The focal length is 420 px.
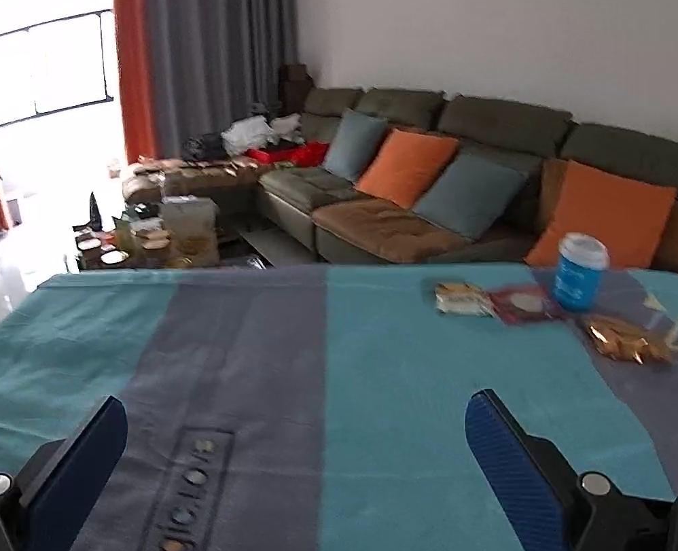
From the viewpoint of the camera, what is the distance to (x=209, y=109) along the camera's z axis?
3.475 m

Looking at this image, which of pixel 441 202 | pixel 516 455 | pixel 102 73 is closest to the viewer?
pixel 516 455

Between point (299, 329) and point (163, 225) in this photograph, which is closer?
point (299, 329)

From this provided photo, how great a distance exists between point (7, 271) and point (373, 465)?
9.976 ft

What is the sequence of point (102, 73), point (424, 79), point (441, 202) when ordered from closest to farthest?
point (441, 202) < point (424, 79) < point (102, 73)

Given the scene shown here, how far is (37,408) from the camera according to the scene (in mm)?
264

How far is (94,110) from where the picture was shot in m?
3.345

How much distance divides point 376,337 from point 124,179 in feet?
8.938

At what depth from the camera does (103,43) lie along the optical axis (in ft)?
9.863

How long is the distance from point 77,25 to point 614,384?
436.7cm

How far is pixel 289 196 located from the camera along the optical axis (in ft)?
6.911

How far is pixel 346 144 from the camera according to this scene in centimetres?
230.7

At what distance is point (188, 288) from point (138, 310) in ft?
0.213

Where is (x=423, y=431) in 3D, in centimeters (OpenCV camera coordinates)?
(6.2, 11.0, 27.7)

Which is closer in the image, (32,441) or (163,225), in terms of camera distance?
(32,441)

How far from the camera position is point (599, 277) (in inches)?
15.85

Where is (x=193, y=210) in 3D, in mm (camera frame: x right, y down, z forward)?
(-425, -195, 1169)

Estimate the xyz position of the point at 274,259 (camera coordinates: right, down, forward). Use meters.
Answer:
(-0.335, -0.086, 2.170)

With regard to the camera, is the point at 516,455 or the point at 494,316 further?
the point at 494,316

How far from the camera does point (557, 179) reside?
1.358m

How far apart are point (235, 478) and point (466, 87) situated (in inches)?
88.66

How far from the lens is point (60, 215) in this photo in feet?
10.638

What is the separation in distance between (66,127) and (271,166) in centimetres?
244.9
